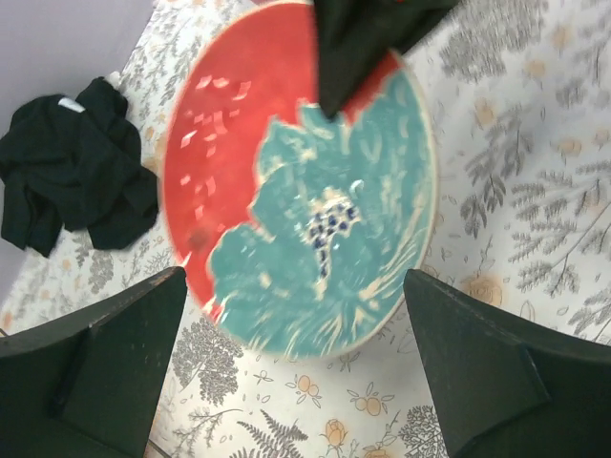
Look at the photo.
To grasp the black cloth at <73, 174>, the jaws have to slide left.
Along the gripper's pointing direction, the black cloth at <73, 174> lies ahead of the fingertips by 270 mm.
